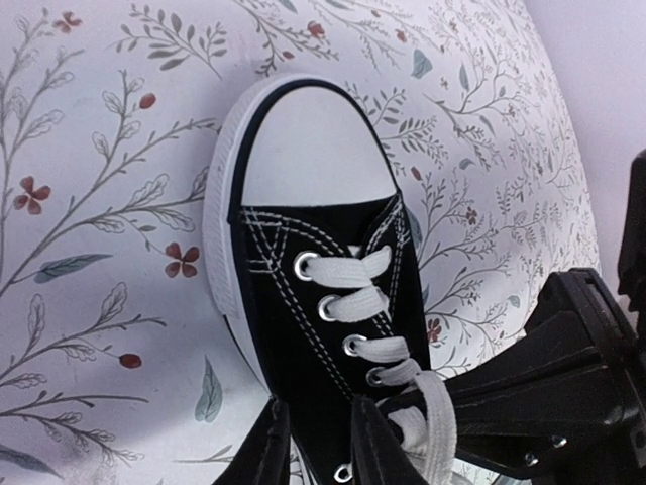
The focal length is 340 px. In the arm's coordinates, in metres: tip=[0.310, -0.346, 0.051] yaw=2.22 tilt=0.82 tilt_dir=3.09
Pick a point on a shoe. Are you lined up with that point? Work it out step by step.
Shoe: pixel (310, 252)
Where the gripper would land if it went straight down: (292, 397)
Offset right in the image ≈ 0.000 m
Offset up in the image ≈ 0.049 m
Image right, in the arm's axes = (cos(yaw), sin(yaw)) = (cos(2.22), sin(2.22)) = (-0.605, 0.797)
Image up, in the arm's axes = (-sin(yaw), cos(yaw)) = (-0.797, -0.605)
Move = offset right * image right + offset up * image up = 0.000 * (-0.605, 0.797) + 0.049 * (-0.797, -0.605) = (-0.039, -0.030) m
Target = tip + move = (0.310, -0.346) + (-0.039, -0.030) = (0.271, -0.376) m
Length of the move = sqrt((-0.039)^2 + (-0.030)^2) = 0.049 m
Lined up (within 0.02 m)? 0.049 >= 0.02, so no
